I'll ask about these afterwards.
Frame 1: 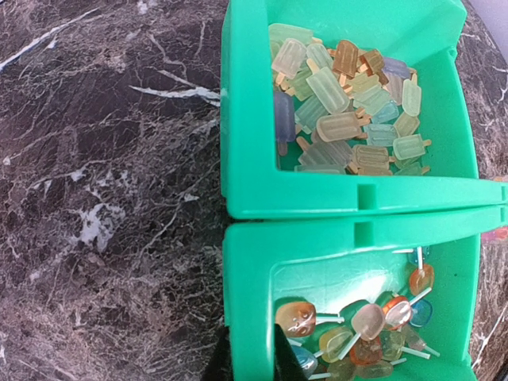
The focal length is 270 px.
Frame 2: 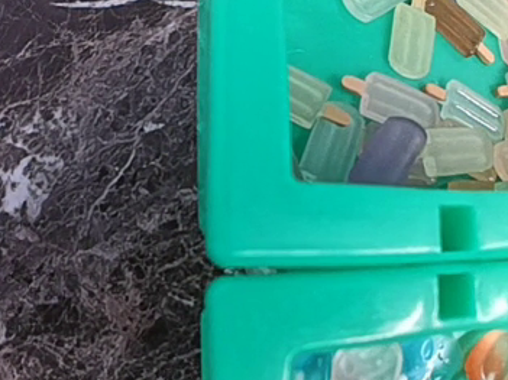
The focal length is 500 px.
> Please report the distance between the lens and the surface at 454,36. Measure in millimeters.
163 millimetres
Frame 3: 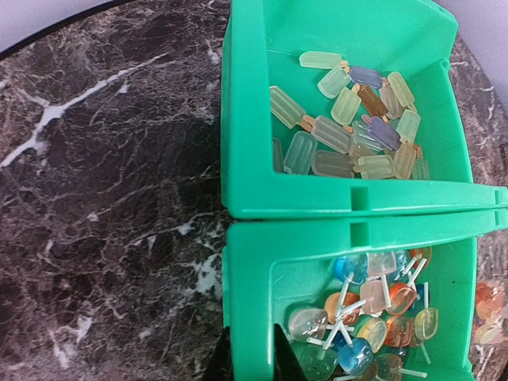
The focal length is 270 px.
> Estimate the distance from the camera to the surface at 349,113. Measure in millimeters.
159 millimetres
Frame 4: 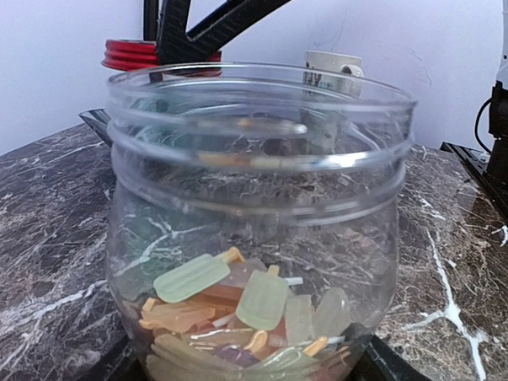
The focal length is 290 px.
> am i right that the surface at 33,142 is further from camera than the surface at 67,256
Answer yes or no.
yes
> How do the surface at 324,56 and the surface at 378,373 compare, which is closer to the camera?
the surface at 378,373
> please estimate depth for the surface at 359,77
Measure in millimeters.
374 millimetres
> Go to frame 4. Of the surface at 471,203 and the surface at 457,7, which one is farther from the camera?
the surface at 457,7
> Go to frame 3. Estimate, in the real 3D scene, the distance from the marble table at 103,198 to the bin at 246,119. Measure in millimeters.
132 millimetres
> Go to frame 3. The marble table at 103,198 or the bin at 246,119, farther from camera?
the marble table
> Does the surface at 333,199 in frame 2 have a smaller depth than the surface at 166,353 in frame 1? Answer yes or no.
yes
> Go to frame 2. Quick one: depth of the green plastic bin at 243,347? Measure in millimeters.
59 millimetres
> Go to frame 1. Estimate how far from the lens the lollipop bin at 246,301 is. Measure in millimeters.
59 millimetres
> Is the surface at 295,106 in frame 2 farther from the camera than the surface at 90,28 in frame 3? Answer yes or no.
no
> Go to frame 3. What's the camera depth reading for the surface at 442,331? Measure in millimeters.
138 millimetres
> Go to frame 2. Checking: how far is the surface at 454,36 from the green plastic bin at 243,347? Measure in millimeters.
148 millimetres
